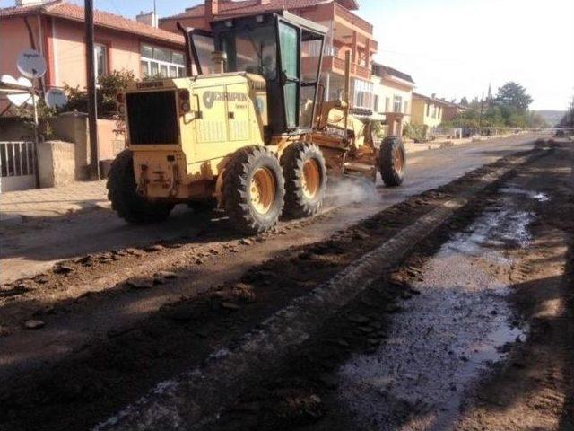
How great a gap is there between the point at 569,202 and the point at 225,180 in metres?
7.16

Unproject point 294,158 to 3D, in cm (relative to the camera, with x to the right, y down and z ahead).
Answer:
(12, -89, 805)

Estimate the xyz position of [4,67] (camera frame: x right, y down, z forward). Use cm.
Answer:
(-1068, -557, 1938)

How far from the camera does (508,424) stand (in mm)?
2955

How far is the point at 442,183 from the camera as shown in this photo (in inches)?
516

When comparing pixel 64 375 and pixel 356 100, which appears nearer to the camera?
pixel 64 375

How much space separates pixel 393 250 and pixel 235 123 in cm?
290

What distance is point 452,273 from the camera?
566 centimetres

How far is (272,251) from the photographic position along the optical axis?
6.40 metres

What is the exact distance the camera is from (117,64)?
20516mm

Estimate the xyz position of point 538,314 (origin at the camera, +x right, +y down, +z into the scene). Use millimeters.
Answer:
(2224, 876, 4539)

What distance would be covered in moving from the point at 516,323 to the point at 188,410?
289cm

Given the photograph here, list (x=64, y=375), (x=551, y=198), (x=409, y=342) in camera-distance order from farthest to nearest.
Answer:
(x=551, y=198), (x=409, y=342), (x=64, y=375)

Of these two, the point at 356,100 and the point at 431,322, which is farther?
the point at 356,100

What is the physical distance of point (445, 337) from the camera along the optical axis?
4102 mm

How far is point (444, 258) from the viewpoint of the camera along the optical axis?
20.4 ft

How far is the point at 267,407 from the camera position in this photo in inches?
118

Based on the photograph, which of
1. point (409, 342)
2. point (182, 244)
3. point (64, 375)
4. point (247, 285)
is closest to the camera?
point (64, 375)

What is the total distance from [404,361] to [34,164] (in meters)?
11.0

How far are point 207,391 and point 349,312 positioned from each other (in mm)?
1662

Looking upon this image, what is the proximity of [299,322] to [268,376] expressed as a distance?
89 centimetres

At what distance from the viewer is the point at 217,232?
7.43 m

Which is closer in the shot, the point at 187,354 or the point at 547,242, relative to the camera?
the point at 187,354
